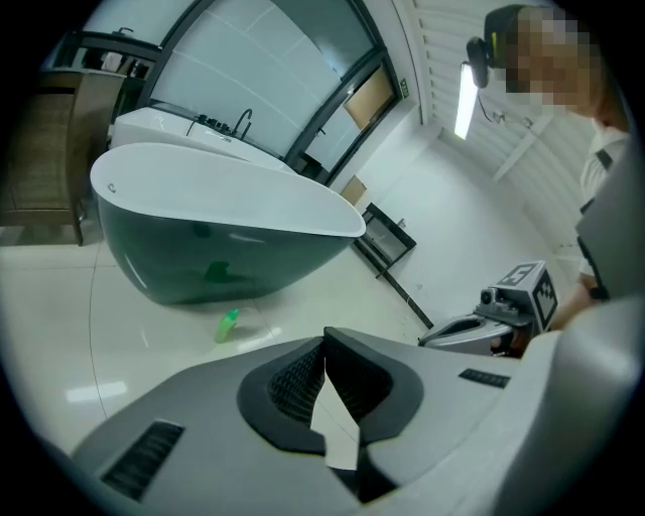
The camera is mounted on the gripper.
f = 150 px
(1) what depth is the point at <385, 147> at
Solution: 76.5 in, roughly.
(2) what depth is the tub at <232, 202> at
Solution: 30.0 in, roughly.
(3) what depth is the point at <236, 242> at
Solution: 14.2 in, roughly.
